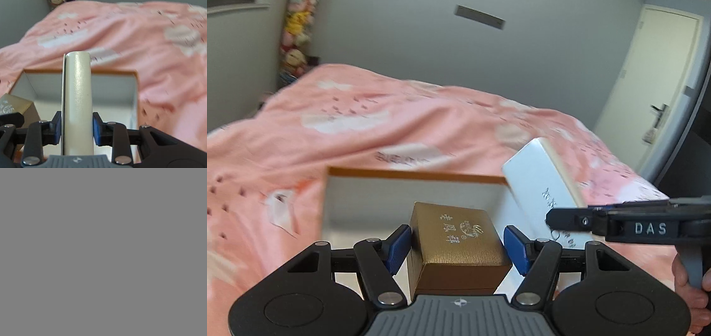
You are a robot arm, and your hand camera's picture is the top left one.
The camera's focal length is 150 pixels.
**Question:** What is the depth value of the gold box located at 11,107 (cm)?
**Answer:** 16.6 centimetres

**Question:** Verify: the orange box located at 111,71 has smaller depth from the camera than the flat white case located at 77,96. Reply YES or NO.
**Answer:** NO

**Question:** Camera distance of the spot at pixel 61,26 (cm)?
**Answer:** 78.8 centimetres

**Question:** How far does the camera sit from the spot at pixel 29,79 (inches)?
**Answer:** 15.9 inches

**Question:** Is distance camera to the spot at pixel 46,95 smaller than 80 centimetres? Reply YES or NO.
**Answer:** YES

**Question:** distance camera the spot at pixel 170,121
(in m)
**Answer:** 0.308 metres

